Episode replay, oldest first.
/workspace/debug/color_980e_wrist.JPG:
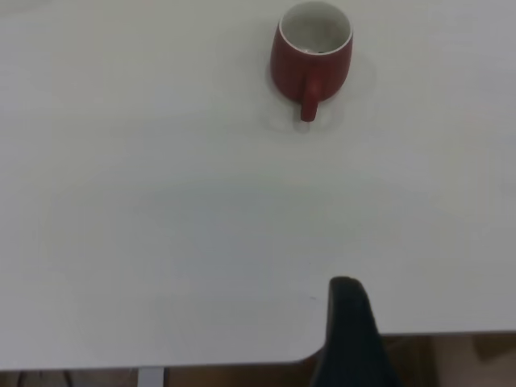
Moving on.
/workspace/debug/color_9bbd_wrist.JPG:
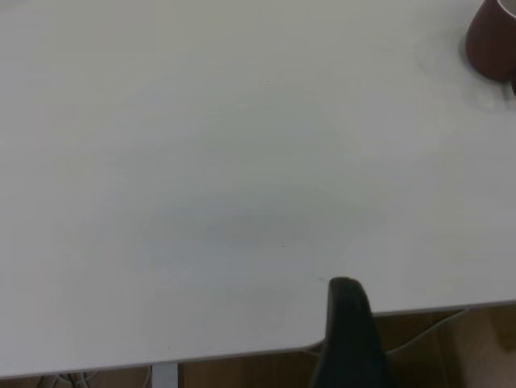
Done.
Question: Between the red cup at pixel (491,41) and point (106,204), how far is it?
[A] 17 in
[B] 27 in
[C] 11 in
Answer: [A]

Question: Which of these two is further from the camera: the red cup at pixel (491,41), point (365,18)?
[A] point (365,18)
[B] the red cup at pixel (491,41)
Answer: [A]

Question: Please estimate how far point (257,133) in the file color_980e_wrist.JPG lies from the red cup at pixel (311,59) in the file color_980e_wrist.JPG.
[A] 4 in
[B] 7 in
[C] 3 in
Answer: [A]

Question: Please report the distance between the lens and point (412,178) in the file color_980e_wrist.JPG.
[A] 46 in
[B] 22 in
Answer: [B]

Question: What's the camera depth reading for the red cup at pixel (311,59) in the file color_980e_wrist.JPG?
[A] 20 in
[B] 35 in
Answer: [A]

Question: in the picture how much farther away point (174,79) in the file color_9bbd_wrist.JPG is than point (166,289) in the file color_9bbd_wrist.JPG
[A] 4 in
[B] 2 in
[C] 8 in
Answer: [A]

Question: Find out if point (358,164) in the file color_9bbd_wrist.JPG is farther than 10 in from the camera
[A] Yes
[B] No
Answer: [A]

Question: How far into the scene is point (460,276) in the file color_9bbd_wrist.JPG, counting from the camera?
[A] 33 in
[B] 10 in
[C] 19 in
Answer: [C]

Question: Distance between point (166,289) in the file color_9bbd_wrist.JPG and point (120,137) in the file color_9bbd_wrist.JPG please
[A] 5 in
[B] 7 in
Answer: [B]

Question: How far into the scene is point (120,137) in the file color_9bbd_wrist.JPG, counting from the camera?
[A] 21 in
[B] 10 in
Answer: [A]

